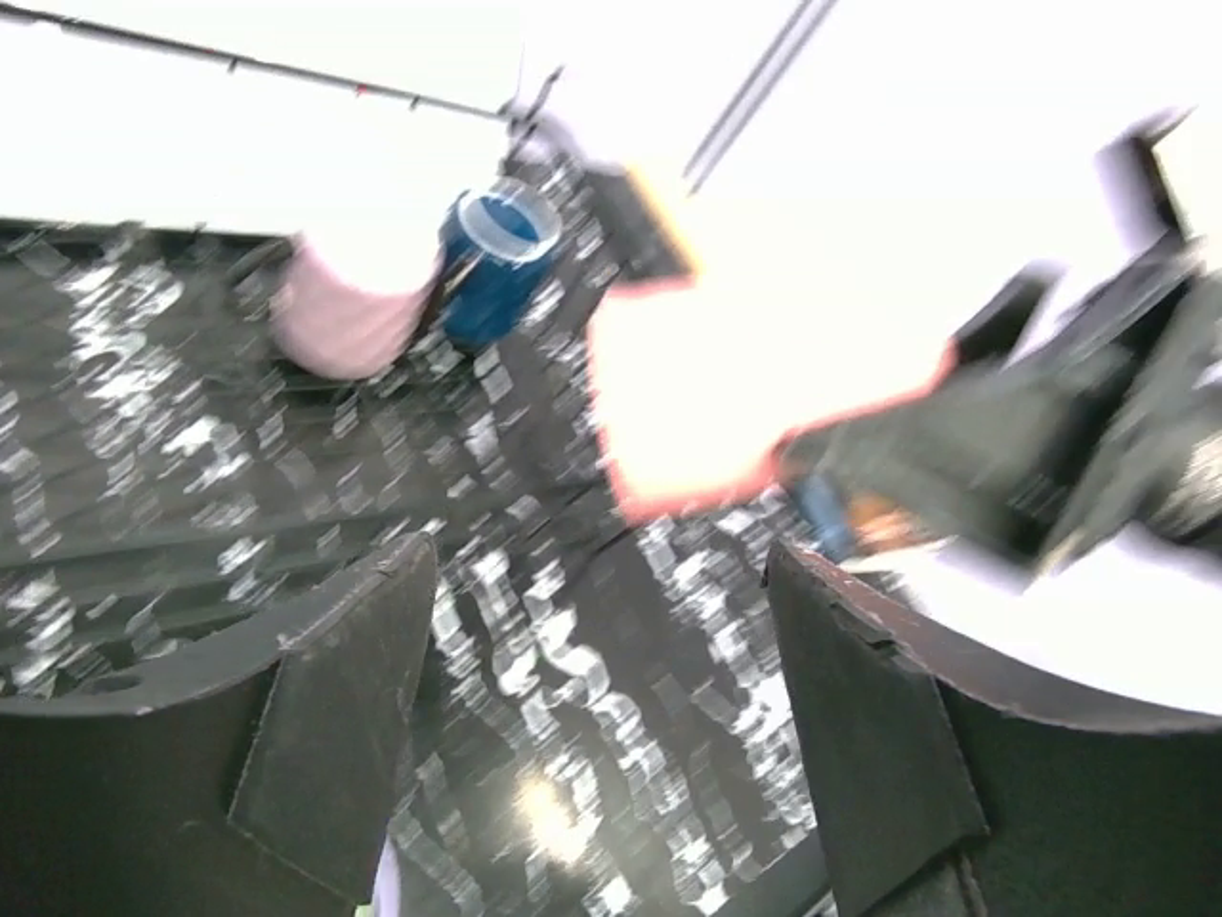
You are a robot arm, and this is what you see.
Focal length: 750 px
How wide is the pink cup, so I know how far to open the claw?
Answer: roughly 3.3 inches
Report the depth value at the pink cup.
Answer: Close to 17.7 inches.
